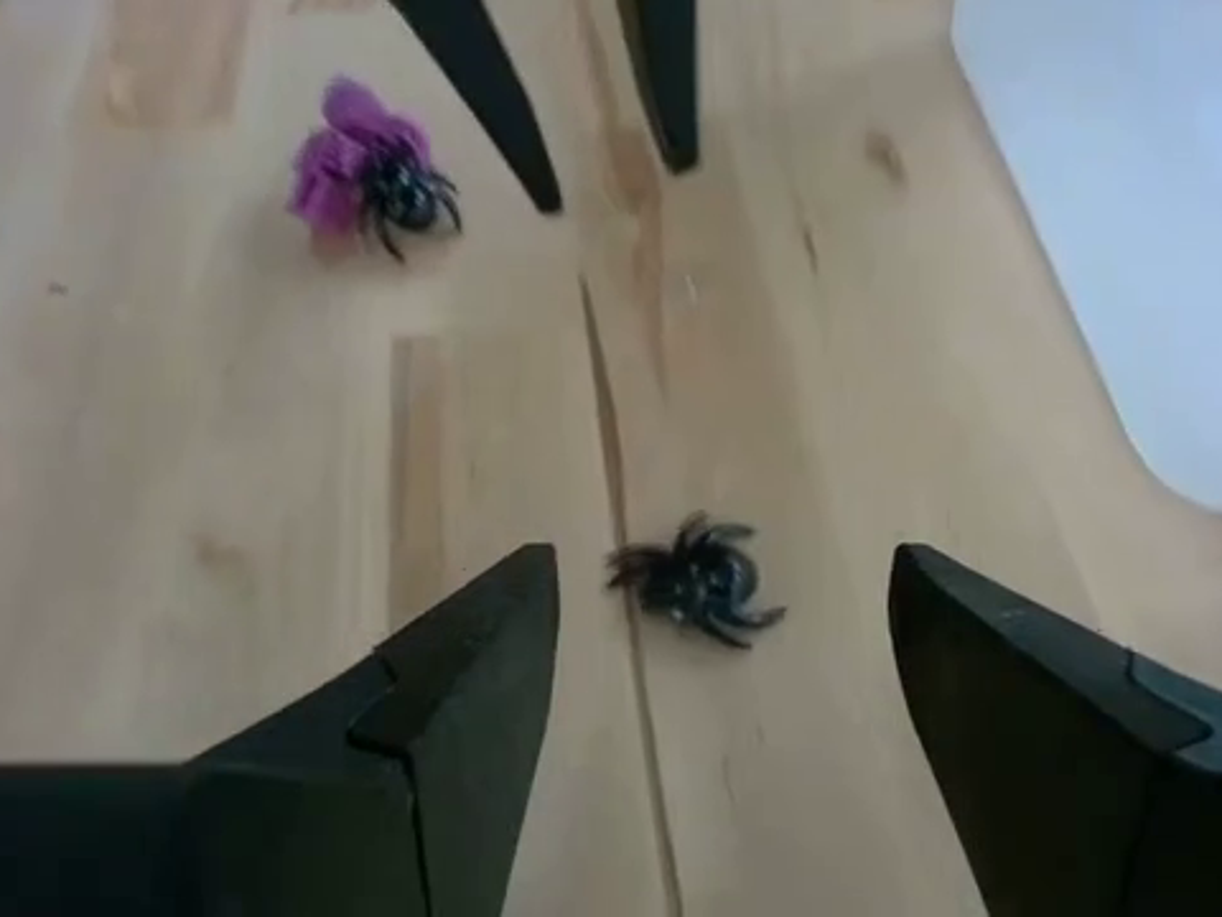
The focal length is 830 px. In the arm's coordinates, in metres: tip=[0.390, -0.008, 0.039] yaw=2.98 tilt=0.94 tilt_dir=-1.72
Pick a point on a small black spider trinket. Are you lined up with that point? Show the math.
Small black spider trinket: at (696, 582)
Going straight down, the gripper lands at: (722, 698)
Offset right in the image ≈ -0.004 m
Offset up in the image ≈ 0.021 m
Image right, in the arm's axes = (cos(yaw), sin(yaw)) = (cos(2.98), sin(2.98)) = (-0.987, 0.161)
Image up, in the arm's axes = (-sin(yaw), cos(yaw)) = (-0.161, -0.987)
Move = offset right × image right + offset up × image up = -0.004 × (-0.987, 0.161) + 0.021 × (-0.161, -0.987) = (0.001, -0.021) m
Goal = tip + move = (0.390, -0.008) + (0.001, -0.021) = (0.391, -0.029) m
Distance to move = √(0.001² + (-0.021)²) = 0.021 m
Lined up (within 0.02 m)? 0.021 ≥ 0.02, so no
